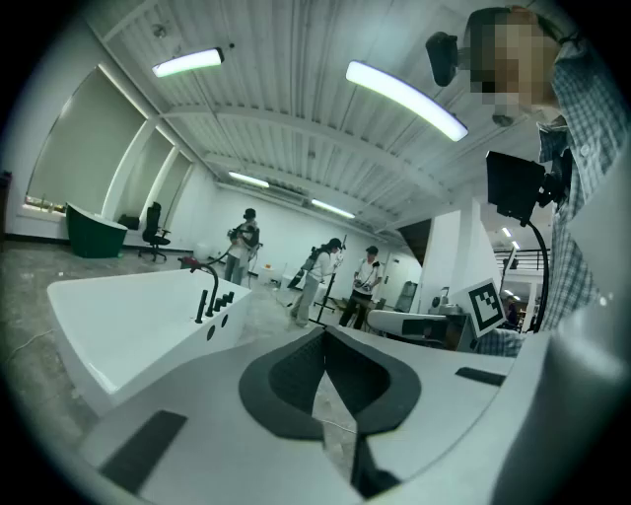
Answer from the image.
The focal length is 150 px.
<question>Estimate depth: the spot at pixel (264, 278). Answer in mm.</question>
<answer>4065</answer>
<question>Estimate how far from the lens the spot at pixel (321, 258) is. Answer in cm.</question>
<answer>226.6</answer>
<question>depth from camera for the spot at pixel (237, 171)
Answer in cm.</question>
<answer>362.1</answer>
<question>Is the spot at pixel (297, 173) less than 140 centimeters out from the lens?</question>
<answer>no</answer>
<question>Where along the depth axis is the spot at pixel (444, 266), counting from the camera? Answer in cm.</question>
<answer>215.3</answer>
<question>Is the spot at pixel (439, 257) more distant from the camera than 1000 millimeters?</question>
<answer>yes</answer>
